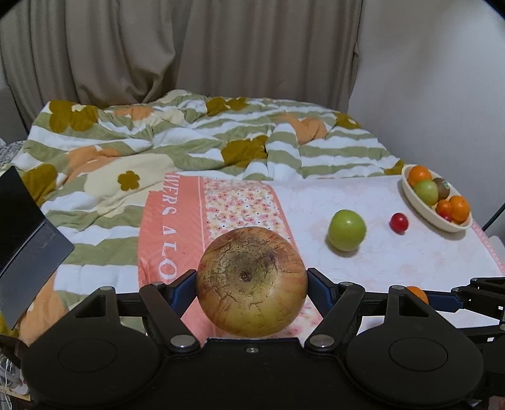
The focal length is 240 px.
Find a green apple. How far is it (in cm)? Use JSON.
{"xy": [347, 228], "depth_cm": 27.4}
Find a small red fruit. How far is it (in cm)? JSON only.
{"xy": [398, 222], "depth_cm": 32.6}
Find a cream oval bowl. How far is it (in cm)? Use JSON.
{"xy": [426, 212], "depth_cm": 34.4}
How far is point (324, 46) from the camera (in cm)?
113.6
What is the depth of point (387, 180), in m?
0.444
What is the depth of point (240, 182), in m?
0.411
